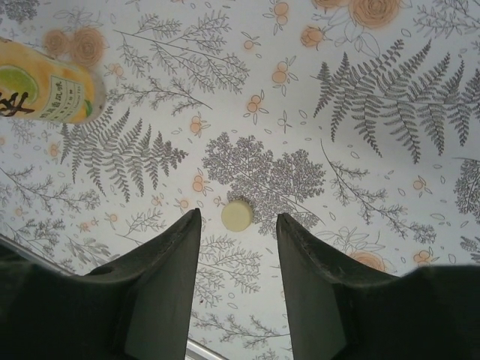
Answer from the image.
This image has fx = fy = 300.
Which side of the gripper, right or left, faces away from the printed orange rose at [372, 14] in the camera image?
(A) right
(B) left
(B) left
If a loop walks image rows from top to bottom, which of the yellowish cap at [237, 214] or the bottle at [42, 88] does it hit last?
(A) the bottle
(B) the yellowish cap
(B) the yellowish cap
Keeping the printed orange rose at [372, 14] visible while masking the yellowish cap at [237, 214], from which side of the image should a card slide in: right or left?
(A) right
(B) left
(B) left
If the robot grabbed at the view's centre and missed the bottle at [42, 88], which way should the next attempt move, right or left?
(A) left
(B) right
(A) left
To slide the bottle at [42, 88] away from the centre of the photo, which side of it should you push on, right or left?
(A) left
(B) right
(B) right
